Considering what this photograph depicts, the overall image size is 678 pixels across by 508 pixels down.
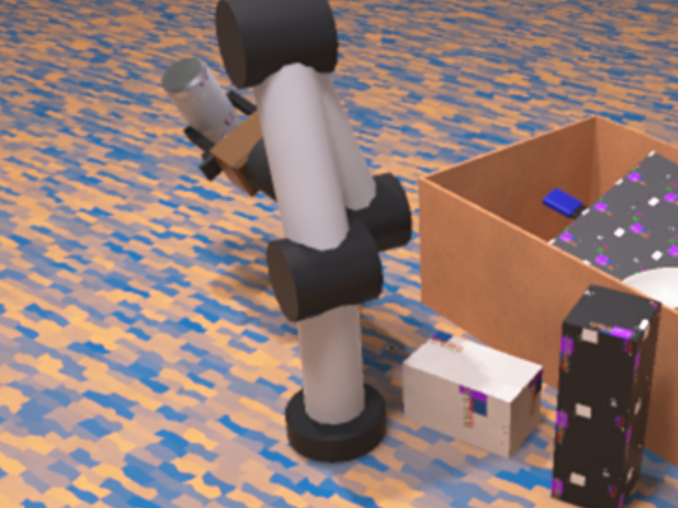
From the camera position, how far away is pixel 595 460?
88.8 cm

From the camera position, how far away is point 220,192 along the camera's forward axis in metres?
1.549

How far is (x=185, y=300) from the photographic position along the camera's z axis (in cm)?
129.0

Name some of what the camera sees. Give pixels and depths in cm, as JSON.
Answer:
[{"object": "book", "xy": [656, 222], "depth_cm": 111.5}, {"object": "box", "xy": [604, 399], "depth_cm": 85.2}, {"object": "can", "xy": [200, 99], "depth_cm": 114.5}]

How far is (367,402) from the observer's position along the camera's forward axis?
40.57 inches

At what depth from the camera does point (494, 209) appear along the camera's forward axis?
4.133 ft

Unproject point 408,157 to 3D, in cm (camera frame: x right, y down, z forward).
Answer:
(11.2, -15.4, 162.9)

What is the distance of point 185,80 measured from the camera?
113.6cm

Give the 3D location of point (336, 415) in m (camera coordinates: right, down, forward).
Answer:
(-0.002, 0.158, 1.001)

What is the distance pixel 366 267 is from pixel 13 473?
15.87 inches

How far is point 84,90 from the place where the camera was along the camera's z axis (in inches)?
76.50

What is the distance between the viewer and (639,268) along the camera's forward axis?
3.549ft
